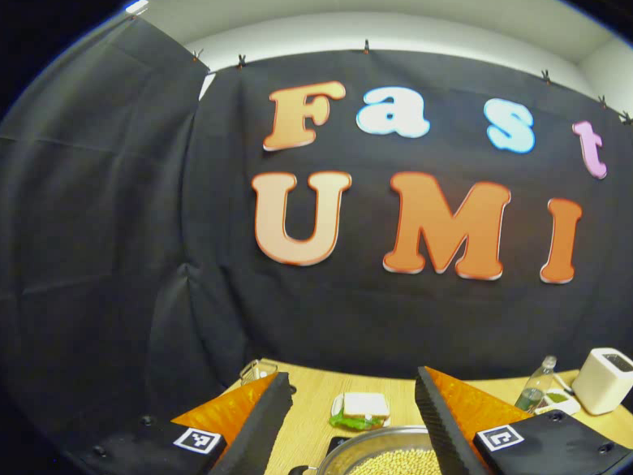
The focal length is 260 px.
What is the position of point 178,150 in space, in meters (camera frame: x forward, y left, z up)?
(0.811, 0.512, 0.368)

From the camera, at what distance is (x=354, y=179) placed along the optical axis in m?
0.748

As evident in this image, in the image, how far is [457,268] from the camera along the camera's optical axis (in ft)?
2.074

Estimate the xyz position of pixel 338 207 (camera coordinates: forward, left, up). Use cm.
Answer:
(75.2, -6.4, 10.0)

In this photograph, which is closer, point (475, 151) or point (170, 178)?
point (475, 151)

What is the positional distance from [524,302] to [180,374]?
1.123 meters

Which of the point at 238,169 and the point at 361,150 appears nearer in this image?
the point at 361,150

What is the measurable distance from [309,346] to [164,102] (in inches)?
43.20

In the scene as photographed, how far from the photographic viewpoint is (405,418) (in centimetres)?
41.2

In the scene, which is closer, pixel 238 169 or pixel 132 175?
pixel 132 175

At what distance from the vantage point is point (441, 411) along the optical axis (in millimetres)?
75

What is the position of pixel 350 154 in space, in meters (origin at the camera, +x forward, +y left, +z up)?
(0.760, -0.100, 0.292)

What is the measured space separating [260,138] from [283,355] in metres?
0.863

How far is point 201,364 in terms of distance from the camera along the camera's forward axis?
0.755 meters

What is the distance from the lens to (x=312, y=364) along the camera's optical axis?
74.2cm

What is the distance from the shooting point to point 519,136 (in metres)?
0.594

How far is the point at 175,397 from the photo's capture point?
602mm

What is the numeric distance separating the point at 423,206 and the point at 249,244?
55.9cm

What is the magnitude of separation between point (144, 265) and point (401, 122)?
923 mm

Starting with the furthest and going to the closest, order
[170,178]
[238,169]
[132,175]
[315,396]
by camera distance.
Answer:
1. [238,169]
2. [170,178]
3. [132,175]
4. [315,396]

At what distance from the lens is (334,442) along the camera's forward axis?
13.45 inches

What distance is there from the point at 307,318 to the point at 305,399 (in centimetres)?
29.3

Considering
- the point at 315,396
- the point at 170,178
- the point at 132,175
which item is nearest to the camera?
the point at 315,396
